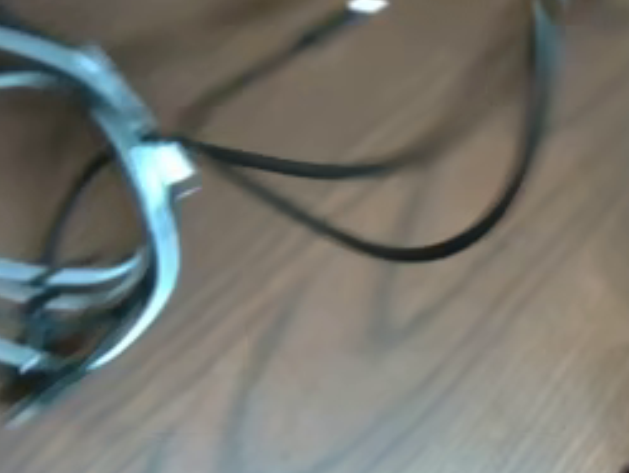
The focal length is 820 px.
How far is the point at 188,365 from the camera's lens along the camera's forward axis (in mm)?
380

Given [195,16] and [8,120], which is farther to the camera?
[195,16]

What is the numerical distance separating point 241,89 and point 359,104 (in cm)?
5.8

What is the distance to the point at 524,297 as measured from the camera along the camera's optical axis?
16.78 inches

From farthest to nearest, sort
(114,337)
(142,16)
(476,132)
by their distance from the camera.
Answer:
(476,132)
(142,16)
(114,337)

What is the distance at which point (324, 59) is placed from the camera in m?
0.42

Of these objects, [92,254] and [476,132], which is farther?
[476,132]

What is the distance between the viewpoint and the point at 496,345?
1.368 ft

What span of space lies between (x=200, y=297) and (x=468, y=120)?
0.546 feet

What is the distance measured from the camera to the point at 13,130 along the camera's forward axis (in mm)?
381

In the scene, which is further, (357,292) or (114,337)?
(357,292)

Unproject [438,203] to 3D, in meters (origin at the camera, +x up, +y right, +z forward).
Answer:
(0.017, 0.064, 0.424)

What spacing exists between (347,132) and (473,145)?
0.07 m

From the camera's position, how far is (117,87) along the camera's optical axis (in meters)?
0.39

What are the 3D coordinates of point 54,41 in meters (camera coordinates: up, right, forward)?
(0.082, -0.107, 0.392)

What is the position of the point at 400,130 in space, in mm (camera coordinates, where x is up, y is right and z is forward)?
(54, 45, 426)

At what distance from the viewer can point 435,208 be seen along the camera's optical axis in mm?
423

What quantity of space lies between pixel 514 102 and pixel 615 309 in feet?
0.42

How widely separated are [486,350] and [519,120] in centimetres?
12.8

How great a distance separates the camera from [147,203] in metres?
0.39

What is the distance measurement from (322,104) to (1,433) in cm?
20.3

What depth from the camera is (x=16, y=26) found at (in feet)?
1.28

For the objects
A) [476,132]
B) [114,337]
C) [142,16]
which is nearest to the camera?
[114,337]
